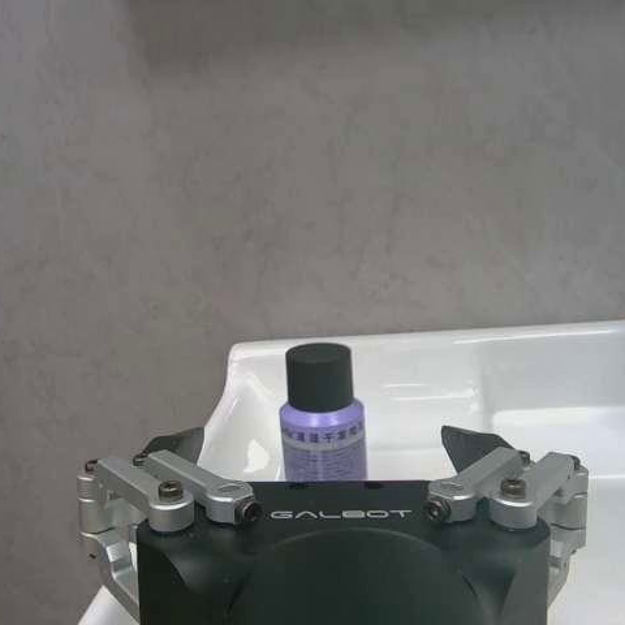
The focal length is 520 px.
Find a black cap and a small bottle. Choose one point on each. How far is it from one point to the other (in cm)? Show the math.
Black cap: pixel (319, 378), depth ~ 24.0 cm
Small bottle: pixel (323, 419), depth ~ 24.2 cm
Offset across the image ~ 2.0 cm
Depth offset = 24.2 - 24.0 = 0.2 cm
Straight-line distance = sqrt(offset across the image**2 + depth offset**2) = sqrt(2.0**2 + 0.2**2) = 2.0 cm
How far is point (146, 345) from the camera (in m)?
0.490
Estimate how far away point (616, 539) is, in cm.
35.2
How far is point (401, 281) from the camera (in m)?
0.445
